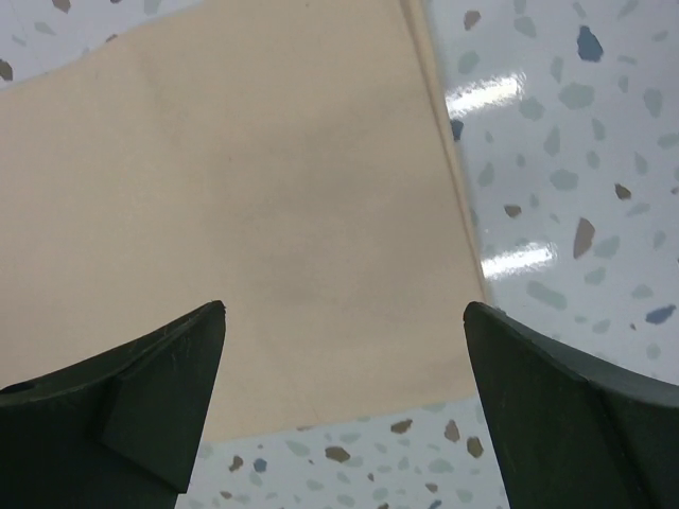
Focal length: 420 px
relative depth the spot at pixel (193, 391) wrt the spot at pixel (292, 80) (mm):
-147
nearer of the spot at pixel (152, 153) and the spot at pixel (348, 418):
spot at pixel (152, 153)
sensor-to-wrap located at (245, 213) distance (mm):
295
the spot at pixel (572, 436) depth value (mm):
79
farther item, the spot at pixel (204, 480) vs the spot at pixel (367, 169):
spot at pixel (204, 480)
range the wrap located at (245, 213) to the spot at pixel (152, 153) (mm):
76
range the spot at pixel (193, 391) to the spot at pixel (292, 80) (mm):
213
